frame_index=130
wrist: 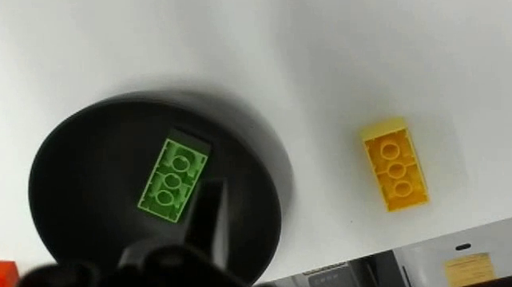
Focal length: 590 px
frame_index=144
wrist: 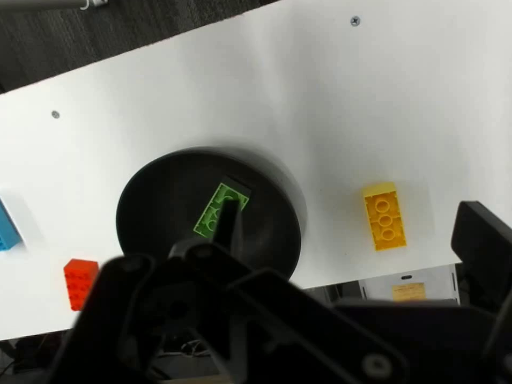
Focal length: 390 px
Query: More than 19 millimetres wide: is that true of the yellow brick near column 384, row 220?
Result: yes
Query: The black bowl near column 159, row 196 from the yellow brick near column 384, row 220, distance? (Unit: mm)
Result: Close to 226 millimetres.
